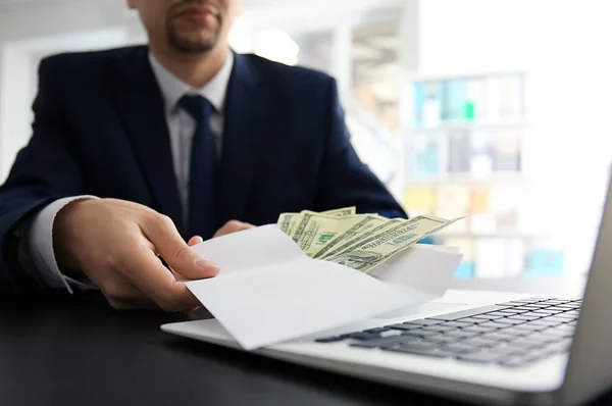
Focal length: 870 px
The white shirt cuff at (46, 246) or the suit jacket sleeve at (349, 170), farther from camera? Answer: The suit jacket sleeve.
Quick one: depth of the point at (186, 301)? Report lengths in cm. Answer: 63.9cm.
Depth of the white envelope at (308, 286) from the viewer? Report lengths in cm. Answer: 58.8cm.
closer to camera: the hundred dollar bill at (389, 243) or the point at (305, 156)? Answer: The hundred dollar bill at (389, 243).
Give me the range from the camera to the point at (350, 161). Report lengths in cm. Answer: 128.5cm.
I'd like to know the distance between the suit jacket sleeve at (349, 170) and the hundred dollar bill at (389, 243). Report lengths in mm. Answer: 590mm.
